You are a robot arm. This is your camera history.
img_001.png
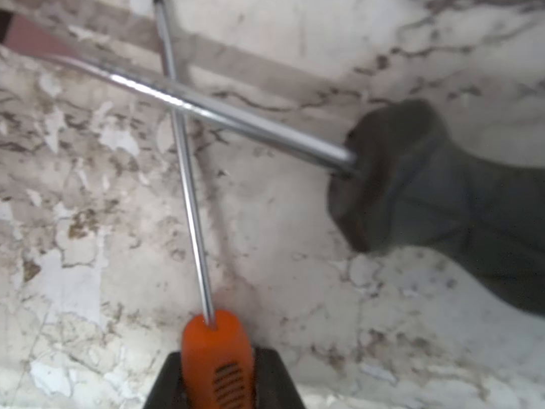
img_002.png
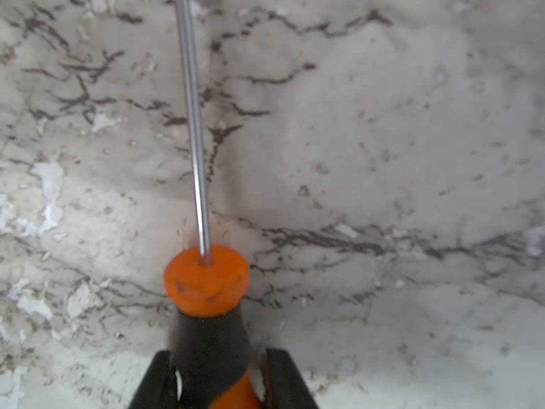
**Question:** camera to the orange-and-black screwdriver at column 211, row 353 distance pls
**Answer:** 79 millimetres

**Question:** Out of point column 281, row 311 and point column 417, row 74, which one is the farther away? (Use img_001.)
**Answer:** point column 281, row 311

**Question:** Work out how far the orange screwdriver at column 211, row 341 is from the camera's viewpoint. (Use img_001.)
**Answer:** 82 millimetres

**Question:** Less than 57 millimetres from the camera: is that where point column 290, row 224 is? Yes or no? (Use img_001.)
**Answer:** no

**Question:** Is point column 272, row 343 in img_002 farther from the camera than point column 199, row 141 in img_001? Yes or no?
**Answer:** yes

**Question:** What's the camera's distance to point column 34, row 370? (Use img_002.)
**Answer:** 93 millimetres

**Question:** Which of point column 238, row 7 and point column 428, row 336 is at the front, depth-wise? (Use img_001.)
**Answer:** point column 238, row 7

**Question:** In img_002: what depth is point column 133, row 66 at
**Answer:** 67 millimetres

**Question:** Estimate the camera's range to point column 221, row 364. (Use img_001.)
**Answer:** 81 millimetres

